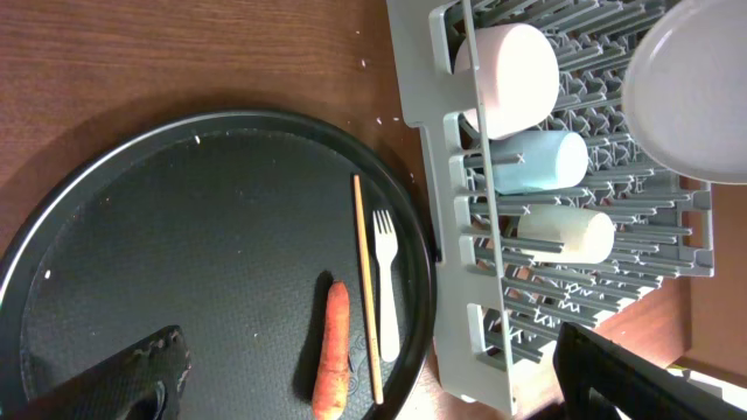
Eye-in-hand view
1. How deep is the fork at (385, 233) relative to the fingertips, in the gripper's pointing direction in mm? Digits only.
270
2. How much higher or lower than the tool line is the carrot at (333, 375), as seen by the wrist camera in mm?
217 down
3. Looking at this frame, how far are the fingertips from the chopstick at (356, 179) in mm? Digits only.
290
4. Left/right offset of the fork at (385, 233) with respect to the end effector in mm?
12 to the right
5. What lateral offset separates the carrot at (333, 375) from the gripper's fingertips in mm?
38 to the left
6. Determine if the end effector, advanced 110 mm along its pointing direction, would still be short of the carrot at (333, 375). (Y/N)
Y.
